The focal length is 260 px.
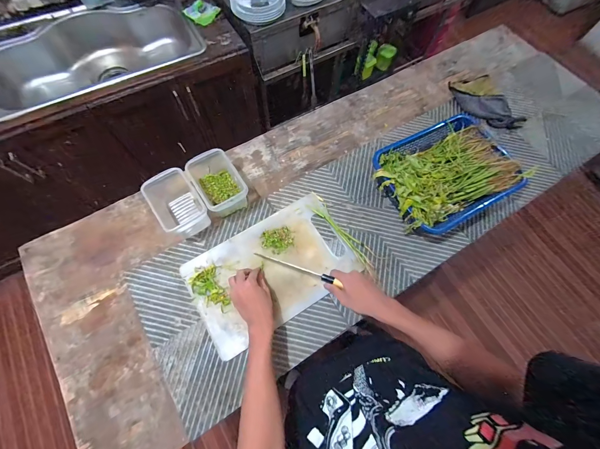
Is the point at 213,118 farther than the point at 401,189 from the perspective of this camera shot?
Yes

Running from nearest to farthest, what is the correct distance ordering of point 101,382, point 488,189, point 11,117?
point 101,382 < point 488,189 < point 11,117

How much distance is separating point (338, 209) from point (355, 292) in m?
0.248

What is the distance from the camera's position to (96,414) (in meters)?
0.535

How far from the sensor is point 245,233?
66.5cm

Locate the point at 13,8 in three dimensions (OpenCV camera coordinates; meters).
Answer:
(-1.196, -0.904, 1.066)

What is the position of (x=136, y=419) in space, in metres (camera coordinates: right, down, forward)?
(-0.341, 0.407, 0.533)

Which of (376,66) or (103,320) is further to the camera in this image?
(376,66)

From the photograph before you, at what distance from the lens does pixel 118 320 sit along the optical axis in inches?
23.53

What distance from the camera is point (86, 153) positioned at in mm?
1117

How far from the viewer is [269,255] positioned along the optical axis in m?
0.644

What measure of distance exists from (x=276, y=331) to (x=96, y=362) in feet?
1.327

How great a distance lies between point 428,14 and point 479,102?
1.122 m

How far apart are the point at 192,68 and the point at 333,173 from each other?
0.785 meters

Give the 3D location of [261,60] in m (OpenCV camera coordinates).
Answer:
(-0.178, -0.758, 1.184)

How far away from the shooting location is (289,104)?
1.382 m

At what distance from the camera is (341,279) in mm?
548

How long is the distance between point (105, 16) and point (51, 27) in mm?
218

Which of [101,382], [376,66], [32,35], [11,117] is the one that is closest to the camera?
[101,382]

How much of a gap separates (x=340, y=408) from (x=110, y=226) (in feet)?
2.255

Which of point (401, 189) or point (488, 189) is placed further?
point (488, 189)

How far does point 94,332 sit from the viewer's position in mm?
589

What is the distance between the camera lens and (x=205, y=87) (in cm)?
110.5
